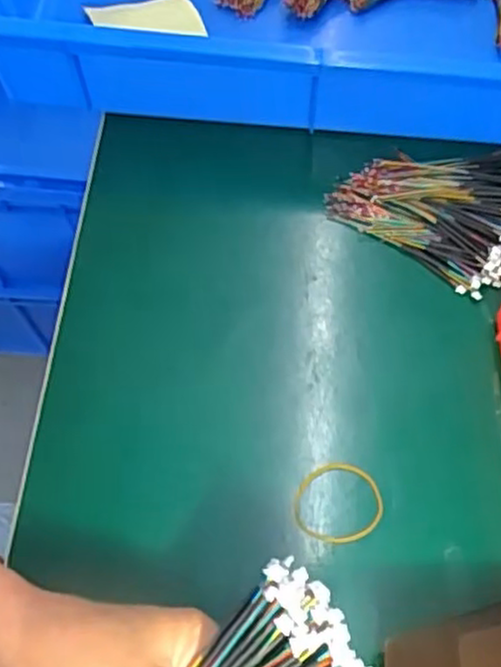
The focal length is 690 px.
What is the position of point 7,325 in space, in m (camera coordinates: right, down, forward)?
(-0.374, -0.015, 1.176)

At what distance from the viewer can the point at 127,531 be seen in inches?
14.75

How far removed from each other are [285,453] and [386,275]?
0.134m

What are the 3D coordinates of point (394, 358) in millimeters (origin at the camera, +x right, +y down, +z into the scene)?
(89, 15, 414)

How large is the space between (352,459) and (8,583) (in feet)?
0.581

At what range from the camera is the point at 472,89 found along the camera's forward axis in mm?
434

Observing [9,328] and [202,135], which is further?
[9,328]

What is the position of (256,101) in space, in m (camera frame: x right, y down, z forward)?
(0.006, -0.157, 0.466)

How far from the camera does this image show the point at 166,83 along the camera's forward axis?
452 millimetres

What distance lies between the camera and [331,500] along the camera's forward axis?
37.7cm

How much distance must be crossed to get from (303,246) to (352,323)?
62 mm

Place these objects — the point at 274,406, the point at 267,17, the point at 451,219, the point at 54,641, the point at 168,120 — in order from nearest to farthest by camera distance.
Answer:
the point at 54,641 < the point at 274,406 < the point at 451,219 < the point at 168,120 < the point at 267,17

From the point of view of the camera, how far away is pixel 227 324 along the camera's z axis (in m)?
0.423

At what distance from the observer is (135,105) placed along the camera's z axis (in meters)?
0.480

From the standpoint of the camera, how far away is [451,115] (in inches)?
18.27

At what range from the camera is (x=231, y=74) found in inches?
17.11

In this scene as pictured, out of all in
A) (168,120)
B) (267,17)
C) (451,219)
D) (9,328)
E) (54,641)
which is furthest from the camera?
(9,328)

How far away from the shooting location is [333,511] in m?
0.374

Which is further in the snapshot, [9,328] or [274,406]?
[9,328]

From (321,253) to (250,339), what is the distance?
78 millimetres

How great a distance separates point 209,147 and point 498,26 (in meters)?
0.264

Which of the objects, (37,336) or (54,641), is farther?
(37,336)

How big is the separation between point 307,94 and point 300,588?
309mm
